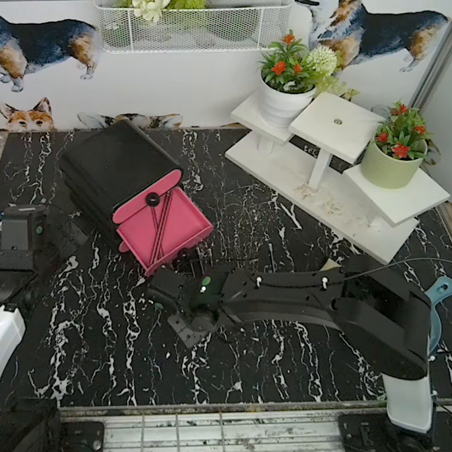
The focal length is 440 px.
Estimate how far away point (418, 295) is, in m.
0.524
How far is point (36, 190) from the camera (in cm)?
111.6
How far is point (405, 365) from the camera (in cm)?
48.3
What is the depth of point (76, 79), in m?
1.144
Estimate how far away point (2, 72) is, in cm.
112.2
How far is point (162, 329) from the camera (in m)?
0.886
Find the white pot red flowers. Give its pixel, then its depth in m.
(290, 74), 0.921 m
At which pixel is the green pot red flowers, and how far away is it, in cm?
(393, 157), 83.4 cm
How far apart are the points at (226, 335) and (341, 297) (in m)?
0.420
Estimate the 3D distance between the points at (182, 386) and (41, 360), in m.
0.274
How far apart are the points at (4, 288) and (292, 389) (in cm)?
56.2
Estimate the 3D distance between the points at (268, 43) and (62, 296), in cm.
68.7
